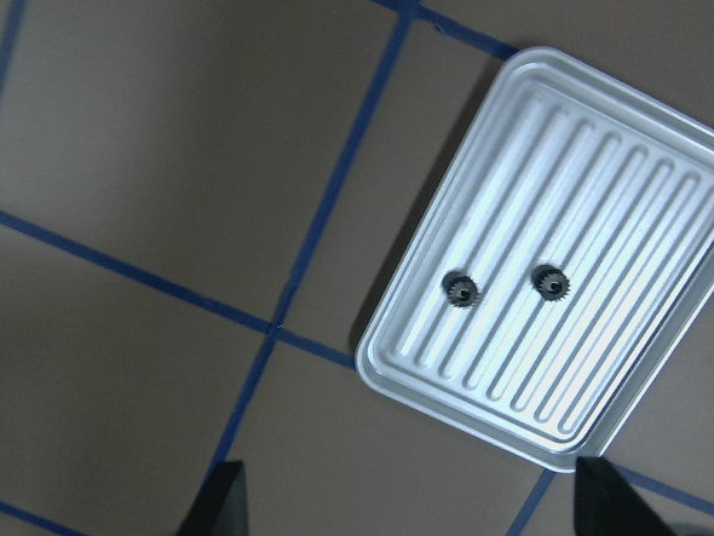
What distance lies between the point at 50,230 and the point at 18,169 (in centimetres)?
4.7

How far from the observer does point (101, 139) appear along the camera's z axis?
0.396 m

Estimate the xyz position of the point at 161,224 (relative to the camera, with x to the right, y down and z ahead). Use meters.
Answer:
(-0.140, -0.031, 0.407)

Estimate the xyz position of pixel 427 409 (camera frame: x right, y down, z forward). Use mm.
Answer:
(53, 105, 417)

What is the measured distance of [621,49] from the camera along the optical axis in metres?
0.357

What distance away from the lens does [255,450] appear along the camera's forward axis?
0.445 meters

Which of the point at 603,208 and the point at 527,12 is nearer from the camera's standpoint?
the point at 527,12

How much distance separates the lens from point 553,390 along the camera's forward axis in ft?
1.361

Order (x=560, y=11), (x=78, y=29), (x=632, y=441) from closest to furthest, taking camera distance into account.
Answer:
(x=560, y=11) → (x=78, y=29) → (x=632, y=441)

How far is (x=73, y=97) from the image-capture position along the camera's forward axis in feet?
1.279

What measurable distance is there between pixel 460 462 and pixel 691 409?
17.6cm

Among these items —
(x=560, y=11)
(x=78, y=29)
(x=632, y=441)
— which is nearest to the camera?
(x=560, y=11)

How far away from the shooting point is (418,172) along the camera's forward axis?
38.5 cm

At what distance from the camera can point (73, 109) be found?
39.2cm

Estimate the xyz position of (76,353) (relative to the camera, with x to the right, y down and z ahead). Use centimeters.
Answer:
(-21.6, 6.6, 43.7)

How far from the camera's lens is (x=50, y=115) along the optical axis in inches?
15.52

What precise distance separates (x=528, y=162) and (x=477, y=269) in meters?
0.080

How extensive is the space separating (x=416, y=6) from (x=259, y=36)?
0.341 ft

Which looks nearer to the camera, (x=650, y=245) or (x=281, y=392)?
(x=650, y=245)

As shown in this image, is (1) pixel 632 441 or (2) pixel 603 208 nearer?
(2) pixel 603 208

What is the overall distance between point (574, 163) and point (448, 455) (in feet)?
0.772

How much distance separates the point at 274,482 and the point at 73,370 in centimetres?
18.0

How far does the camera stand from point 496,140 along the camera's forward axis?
0.374 m
